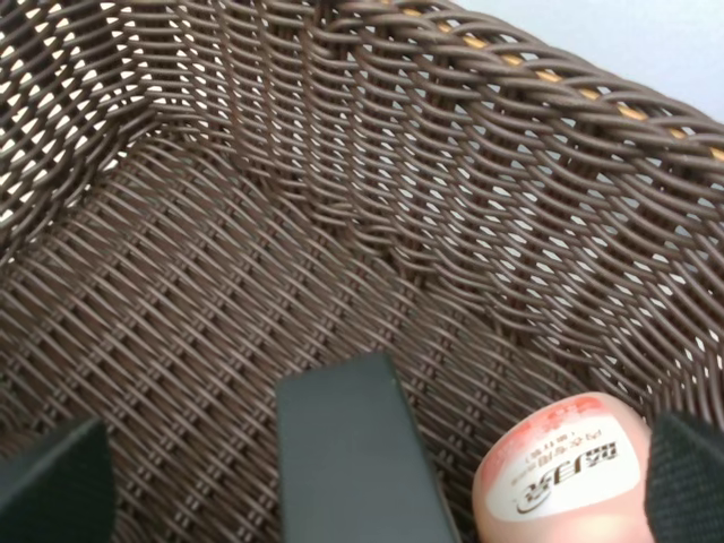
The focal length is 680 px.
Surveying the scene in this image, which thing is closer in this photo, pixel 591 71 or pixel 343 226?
pixel 591 71

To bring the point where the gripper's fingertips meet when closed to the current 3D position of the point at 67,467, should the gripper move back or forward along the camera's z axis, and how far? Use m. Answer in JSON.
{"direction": "back", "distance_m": 0.024}

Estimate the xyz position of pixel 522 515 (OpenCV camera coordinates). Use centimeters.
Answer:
(3.8, 5.7, 16.4)

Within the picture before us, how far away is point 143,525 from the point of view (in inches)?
8.59

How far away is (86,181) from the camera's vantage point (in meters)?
0.275

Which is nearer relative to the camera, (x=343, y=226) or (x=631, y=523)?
(x=631, y=523)

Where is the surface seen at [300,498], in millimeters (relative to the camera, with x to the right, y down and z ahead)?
(-12, 44, 137)

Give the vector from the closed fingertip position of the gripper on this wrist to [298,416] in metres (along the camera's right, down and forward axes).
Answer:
(-0.020, 0.002, 0.041)

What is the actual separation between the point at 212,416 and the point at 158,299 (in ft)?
0.167

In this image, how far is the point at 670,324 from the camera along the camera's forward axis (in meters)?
0.195

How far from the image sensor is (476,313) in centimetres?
24.5

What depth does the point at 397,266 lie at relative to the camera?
0.837 ft

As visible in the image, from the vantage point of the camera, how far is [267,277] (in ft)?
0.840

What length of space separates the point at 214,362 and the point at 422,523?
0.435 feet

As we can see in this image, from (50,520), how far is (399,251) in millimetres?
175

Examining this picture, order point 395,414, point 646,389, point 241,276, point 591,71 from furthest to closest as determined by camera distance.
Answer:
1. point 241,276
2. point 646,389
3. point 591,71
4. point 395,414

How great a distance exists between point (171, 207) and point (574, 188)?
6.18 inches

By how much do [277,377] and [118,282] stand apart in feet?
0.241

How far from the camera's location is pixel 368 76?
21.2 centimetres

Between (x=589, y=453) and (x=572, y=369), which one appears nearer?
(x=589, y=453)

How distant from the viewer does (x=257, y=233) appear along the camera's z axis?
0.870 feet

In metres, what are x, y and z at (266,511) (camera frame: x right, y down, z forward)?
(-0.030, 0.075, 0.218)

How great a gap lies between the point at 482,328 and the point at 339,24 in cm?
11.3

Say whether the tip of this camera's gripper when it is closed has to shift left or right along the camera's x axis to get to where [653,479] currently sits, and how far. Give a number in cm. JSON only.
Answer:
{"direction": "right", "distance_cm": 4.3}

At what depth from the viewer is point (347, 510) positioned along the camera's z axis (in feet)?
0.434

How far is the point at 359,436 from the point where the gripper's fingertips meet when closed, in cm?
3.2

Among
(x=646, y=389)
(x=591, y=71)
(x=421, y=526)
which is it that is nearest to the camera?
(x=421, y=526)
